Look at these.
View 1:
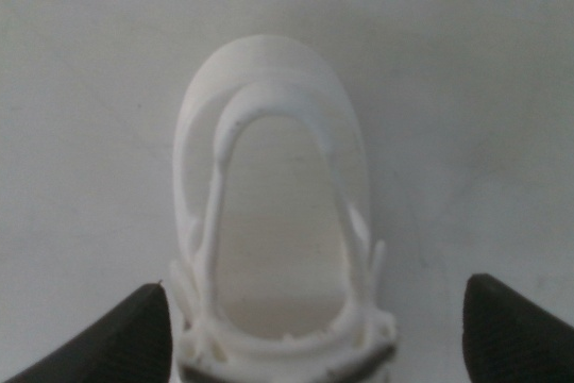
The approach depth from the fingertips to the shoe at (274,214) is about 1.7 cm.
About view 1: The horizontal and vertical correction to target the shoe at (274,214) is 1.2 cm left and 1.8 cm up.
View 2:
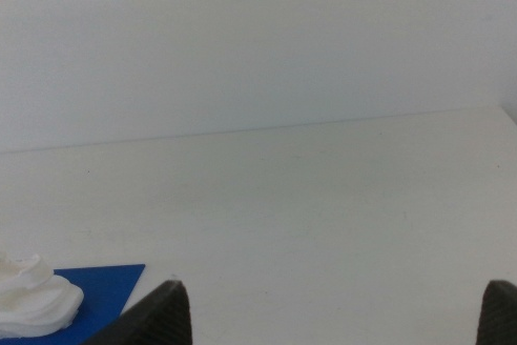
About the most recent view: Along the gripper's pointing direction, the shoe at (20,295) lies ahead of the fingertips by 19.9 cm.
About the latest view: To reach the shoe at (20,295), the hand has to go left.
